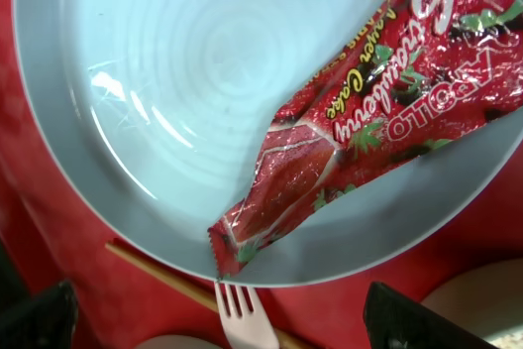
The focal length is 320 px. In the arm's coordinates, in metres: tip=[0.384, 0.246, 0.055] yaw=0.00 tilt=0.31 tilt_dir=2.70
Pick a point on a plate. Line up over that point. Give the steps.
Plate: at (159, 77)
Spot straight below the gripper: (249, 230)
Gap right in the image ~ -0.044 m
Gap up in the image ~ 0.062 m
Image right, in the arm's axes = (cos(yaw), sin(yaw)) = (cos(0.00), sin(0.00)) = (1.000, 0.000)
Image up, in the arm's axes = (-sin(yaw), cos(yaw)) = (0.000, 1.000)
Move = gap right * image right + gap up * image up = -0.044 * (1.000, 0.000) + 0.062 * (0.000, 1.000) = (-0.044, 0.062) m
New position = tip + move = (0.384, 0.246) + (-0.044, 0.062) = (0.340, 0.308) m
Length of the move = sqrt((-0.044)**2 + 0.062**2) = 0.076 m
Lined up before moving (within 0.02 m)? 0.076 >= 0.02, so no
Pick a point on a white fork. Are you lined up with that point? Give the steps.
White fork: at (248, 328)
Spot straight below the gripper: (249, 230)
Gap right in the image ~ 0.000 m
Gap up in the image ~ -0.057 m
Image right, in the arm's axes = (cos(yaw), sin(yaw)) = (cos(0.00), sin(0.00)) = (1.000, 0.000)
Image up, in the arm's axes = (-sin(yaw), cos(yaw)) = (0.000, 1.000)
Move = gap right * image right + gap up * image up = 0.000 * (1.000, 0.000) + (-0.057) * (0.000, 1.000) = (0.000, -0.057) m
New position = tip + move = (0.384, 0.246) + (0.000, -0.057) = (0.384, 0.189) m
Length of the move = sqrt(0.000**2 + (-0.057)**2) = 0.057 m
Lined up (within 0.02 m)? 0.057 >= 0.02, so no
